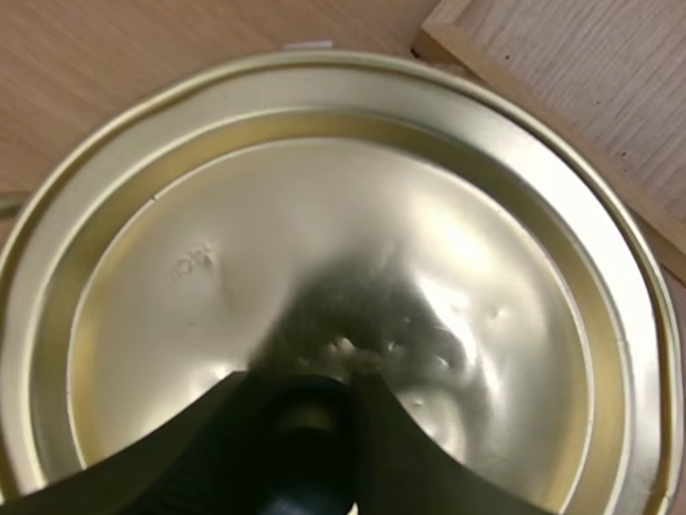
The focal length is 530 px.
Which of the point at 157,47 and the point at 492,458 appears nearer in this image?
the point at 492,458

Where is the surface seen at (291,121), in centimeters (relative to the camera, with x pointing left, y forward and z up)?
(1.2, 12.7, 3.2)

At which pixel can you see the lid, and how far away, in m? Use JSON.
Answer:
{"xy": [368, 275], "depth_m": 0.133}

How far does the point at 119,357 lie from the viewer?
5.38 inches

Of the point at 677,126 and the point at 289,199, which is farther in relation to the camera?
the point at 677,126

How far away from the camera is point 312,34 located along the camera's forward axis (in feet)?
0.68

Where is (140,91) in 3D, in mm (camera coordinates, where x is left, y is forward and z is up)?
(79, 209, 65)

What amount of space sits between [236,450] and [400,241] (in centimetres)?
6.1

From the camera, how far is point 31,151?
0.695ft

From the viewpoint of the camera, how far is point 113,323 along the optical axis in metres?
0.14

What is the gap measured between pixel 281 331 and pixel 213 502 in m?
0.05

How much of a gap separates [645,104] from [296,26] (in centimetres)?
13.8

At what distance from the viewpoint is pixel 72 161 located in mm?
127

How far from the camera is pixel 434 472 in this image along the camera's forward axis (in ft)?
0.25

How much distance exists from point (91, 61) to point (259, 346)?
14.5 cm

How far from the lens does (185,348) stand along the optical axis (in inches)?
5.36

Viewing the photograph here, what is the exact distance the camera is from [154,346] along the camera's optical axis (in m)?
0.14
